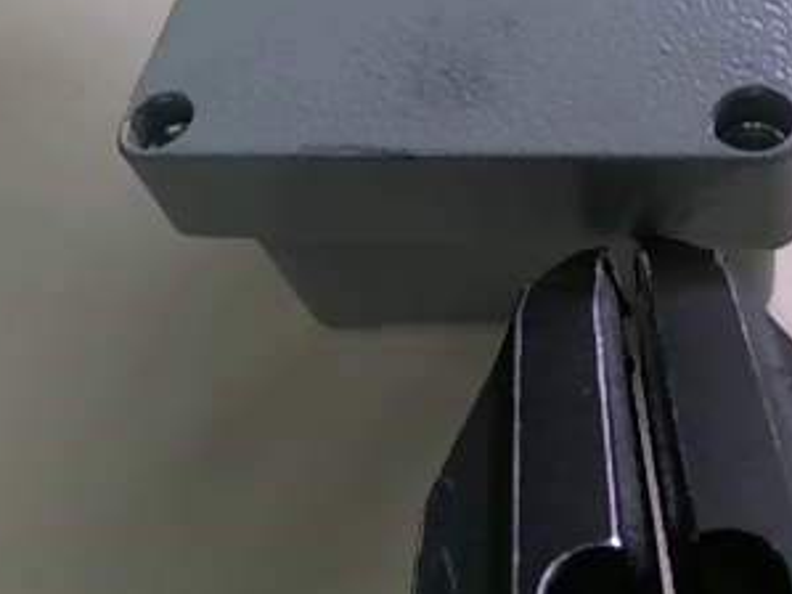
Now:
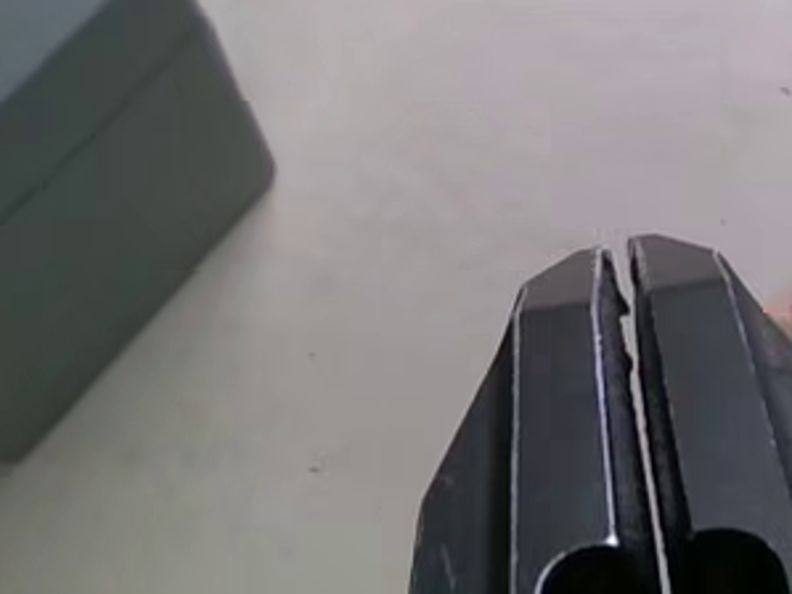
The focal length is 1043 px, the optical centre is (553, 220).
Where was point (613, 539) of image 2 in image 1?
on the gripper
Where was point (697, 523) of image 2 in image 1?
on the gripper
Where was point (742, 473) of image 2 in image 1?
on the gripper
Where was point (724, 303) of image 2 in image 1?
on the gripper
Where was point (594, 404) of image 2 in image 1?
on the gripper
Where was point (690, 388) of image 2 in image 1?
on the gripper
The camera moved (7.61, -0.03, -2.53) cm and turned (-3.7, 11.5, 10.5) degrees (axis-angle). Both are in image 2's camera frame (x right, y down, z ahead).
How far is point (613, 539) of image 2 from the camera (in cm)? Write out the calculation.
Match in image 1: it moves with the camera, so can't triangulate
Depth ≈ 6.5 cm
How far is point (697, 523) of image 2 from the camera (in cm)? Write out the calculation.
Match in image 1: it moves with the camera, so can't triangulate
Depth ≈ 6.4 cm
